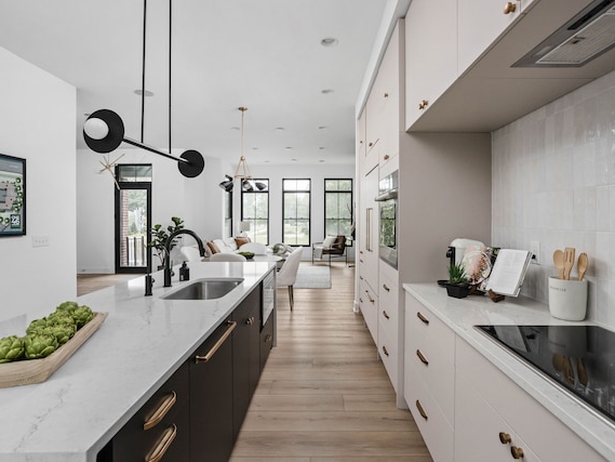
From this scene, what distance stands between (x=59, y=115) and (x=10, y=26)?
3.92ft

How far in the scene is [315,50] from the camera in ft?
10.8

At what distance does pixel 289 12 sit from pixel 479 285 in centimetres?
234

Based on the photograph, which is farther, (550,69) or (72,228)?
(72,228)

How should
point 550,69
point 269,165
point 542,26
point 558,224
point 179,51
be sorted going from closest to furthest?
point 542,26, point 550,69, point 558,224, point 179,51, point 269,165

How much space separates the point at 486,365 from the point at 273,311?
2653 mm

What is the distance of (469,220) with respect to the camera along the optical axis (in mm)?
2210

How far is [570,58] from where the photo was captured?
3.96ft

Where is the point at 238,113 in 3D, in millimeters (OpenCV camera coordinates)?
(-1026, -1752, 5337)

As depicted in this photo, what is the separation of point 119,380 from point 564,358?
1192 mm

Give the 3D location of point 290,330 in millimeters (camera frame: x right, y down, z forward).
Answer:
(-192, 1119, 4022)

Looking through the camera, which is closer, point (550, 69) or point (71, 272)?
point (550, 69)

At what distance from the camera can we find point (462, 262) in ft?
6.30

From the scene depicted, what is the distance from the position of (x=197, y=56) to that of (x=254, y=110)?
178 centimetres

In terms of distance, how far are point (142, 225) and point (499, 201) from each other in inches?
317

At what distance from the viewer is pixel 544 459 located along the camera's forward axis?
814 millimetres

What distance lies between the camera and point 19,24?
2.90 m

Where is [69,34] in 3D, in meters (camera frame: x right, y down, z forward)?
(-2.00, -1.66, 3.06)

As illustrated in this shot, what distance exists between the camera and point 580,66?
4.10 feet

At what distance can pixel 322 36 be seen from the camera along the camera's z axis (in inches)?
120

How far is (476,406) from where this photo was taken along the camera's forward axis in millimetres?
1185

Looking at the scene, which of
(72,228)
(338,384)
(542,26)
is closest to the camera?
(542,26)

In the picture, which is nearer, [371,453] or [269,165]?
[371,453]
